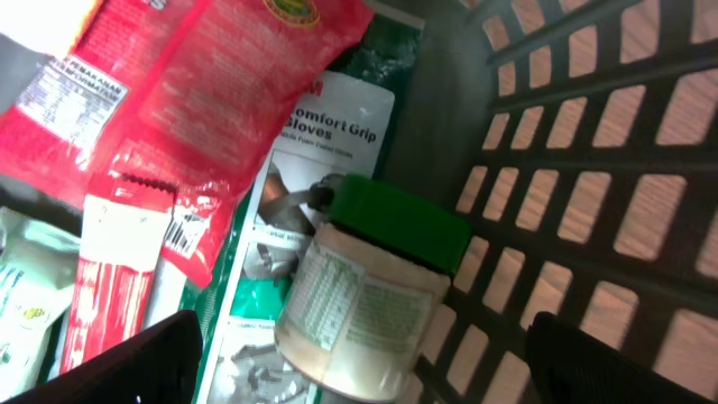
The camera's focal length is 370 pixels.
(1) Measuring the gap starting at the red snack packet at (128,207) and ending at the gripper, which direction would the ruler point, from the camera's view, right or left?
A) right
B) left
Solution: A) right
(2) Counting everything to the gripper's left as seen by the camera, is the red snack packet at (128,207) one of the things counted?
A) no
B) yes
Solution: B) yes
